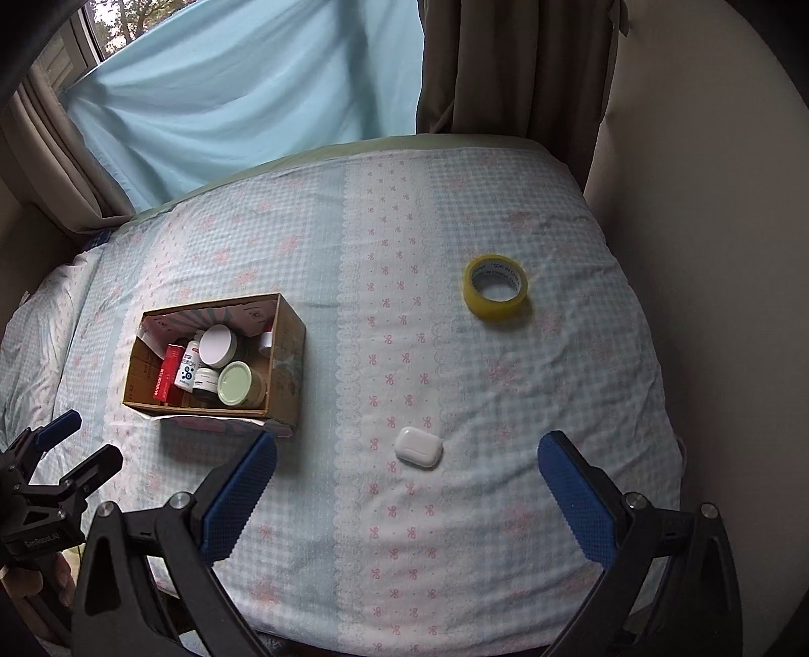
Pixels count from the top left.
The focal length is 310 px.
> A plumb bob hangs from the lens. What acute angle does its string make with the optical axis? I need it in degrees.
27°
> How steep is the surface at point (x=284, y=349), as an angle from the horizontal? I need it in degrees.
88°
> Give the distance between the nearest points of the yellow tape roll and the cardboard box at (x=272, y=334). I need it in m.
0.236m
